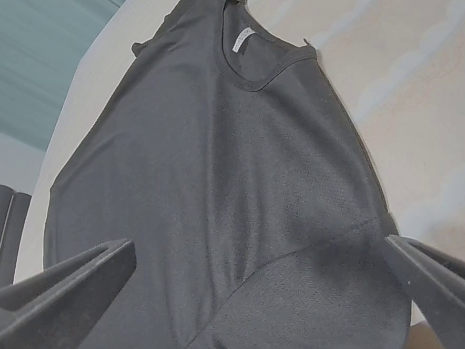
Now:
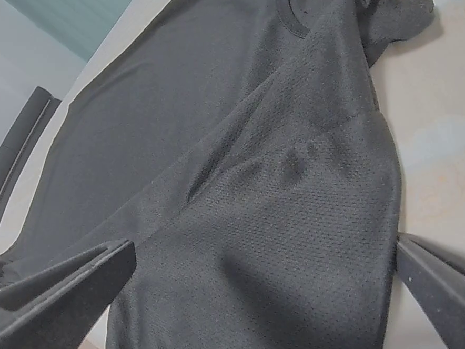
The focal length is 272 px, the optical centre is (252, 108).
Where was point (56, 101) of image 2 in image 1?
[22, 195]
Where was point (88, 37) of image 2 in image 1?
[35, 125]
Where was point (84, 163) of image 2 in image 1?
[91, 233]
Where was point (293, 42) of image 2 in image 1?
[240, 94]
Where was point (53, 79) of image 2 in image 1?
[11, 173]
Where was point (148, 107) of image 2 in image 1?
[138, 168]
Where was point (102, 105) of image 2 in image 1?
[88, 180]
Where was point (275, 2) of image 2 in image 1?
[216, 62]
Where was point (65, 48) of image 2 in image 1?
[15, 139]
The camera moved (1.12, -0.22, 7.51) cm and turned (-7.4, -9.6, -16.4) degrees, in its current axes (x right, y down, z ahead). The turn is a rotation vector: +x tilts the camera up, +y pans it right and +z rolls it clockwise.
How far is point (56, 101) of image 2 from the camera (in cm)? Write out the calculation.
Match in image 1: (22, 195)
Lens distortion: too large to triangulate
Estimated depth ≈ 204.9 cm
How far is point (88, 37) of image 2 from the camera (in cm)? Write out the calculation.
Match in image 1: (35, 125)
Lens distortion: too large to triangulate
Estimated depth ≈ 218.5 cm
